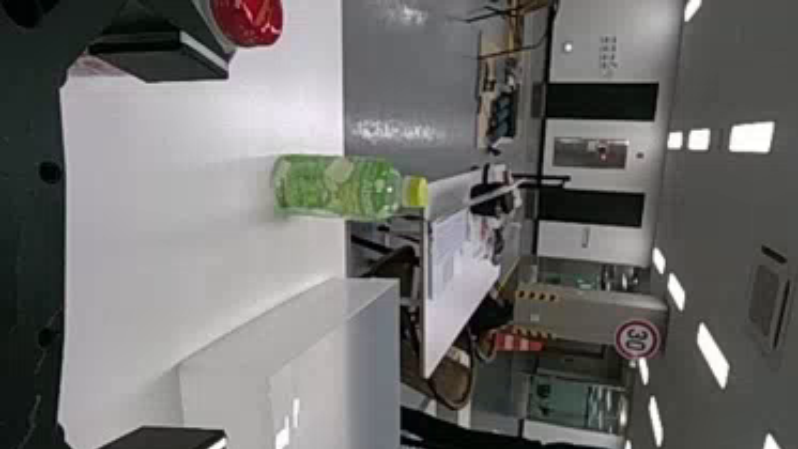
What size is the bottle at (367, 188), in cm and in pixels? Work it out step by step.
Physical size ≈ 15.3 cm
Endpoints: (274, 185), (426, 190)
Apparent size = √((426 - 274)² + (190 - 185)²) = 152 px
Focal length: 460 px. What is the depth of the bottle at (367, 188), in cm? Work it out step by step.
Depth = focal length × physical size / apparent size = 460 × 15.3 / 152 = 46.3 cm
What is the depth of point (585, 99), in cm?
885.9
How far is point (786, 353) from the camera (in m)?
3.51
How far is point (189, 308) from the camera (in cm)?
37.3
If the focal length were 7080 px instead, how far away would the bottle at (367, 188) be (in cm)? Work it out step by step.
Depth = focal length × physical size / apparent size = 7080 × 15.3 / 152 = 712.7 cm
